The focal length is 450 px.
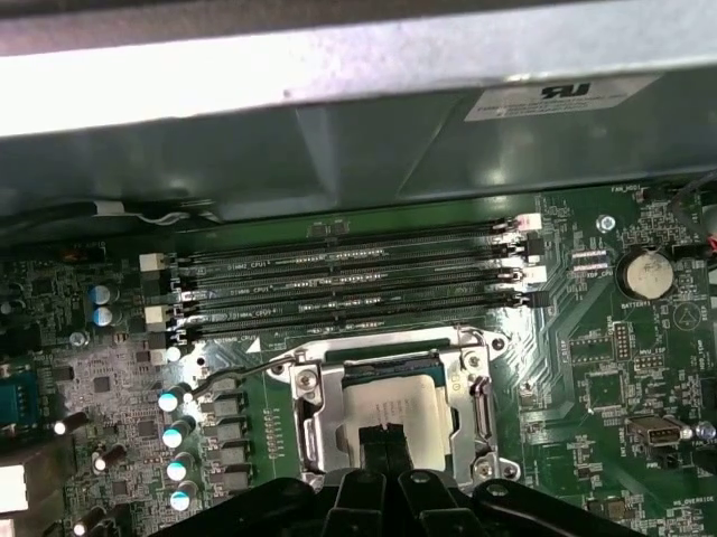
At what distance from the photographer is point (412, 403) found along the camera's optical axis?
0.181 metres

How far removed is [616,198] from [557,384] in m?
0.084

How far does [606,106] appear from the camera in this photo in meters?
0.087

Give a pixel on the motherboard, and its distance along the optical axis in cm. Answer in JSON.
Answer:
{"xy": [640, 368], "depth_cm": 19.1}

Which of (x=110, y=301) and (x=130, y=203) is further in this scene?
(x=110, y=301)

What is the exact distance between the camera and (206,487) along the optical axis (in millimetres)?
188

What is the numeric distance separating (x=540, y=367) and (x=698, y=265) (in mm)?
83

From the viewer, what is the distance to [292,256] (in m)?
0.186

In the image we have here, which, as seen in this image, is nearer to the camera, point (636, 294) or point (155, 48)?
point (155, 48)

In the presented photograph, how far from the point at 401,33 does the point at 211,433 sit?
185 mm

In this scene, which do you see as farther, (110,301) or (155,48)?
(110,301)

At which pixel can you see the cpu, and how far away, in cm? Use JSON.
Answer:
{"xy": [397, 403], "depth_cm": 18.1}

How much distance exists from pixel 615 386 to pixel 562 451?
36mm

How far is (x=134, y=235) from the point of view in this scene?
0.609ft

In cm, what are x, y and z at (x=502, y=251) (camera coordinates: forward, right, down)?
(18.4, 6.0, -0.9)

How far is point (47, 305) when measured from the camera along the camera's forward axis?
0.610 feet

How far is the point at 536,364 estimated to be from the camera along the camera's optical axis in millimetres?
190

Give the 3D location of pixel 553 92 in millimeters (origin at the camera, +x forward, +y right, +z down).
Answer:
(76, 34, -31)

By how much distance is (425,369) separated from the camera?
184 mm
